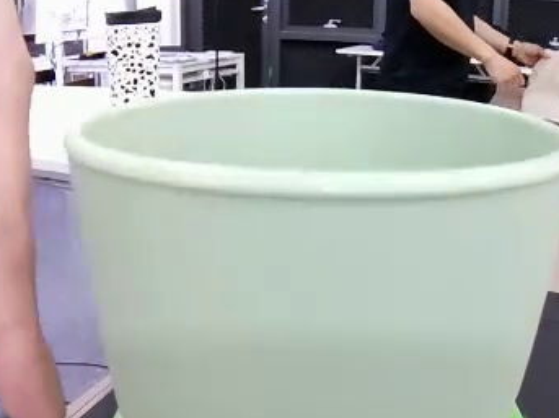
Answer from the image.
Let me know whether the surface at (224,222) is farther from the camera than 4 centimetres.
yes
What's the z-distance of the surface at (494,0) from the camera in cm? Number only.
393
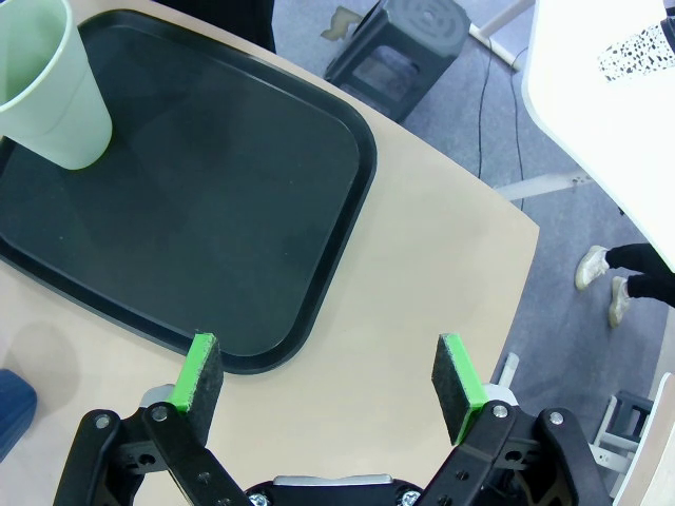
Let me know whether the surface at (310,51) is farther from the camera than 90 centimetres.
yes
What's the z-distance of the surface at (415,438) from the camera in cm? Number only.
37
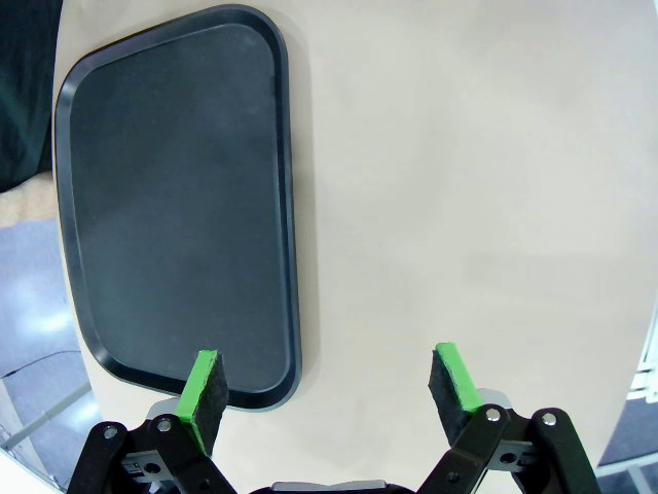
Let me know whether the surface at (590,306) is farther from the camera than 10 centimetres.
yes
What's the z-distance of the surface at (458,319) from the camera in cm? Number only.
27
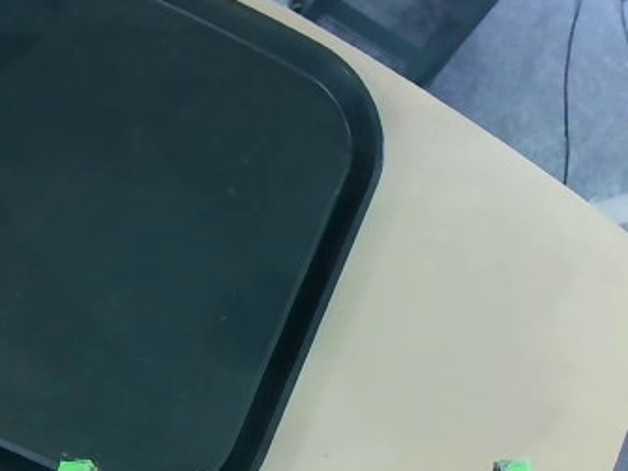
Let me know whether the surface at (477,143) is farther from the camera than 20 centimetres.
yes
What's the z-distance of the surface at (222,286) from the camera in cm? Number only.
34
